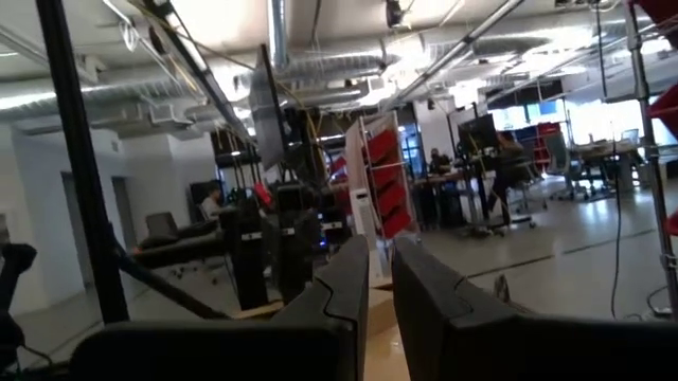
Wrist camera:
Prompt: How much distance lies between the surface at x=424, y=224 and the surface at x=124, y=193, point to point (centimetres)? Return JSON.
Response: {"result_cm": 435.1}

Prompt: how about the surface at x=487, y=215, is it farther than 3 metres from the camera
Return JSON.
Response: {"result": true}

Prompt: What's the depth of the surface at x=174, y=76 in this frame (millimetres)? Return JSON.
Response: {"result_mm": 3827}

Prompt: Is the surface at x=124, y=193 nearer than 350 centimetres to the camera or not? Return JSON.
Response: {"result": false}

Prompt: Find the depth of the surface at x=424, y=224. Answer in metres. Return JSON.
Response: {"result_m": 5.316}

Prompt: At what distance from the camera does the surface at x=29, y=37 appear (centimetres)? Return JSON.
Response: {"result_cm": 287.0}

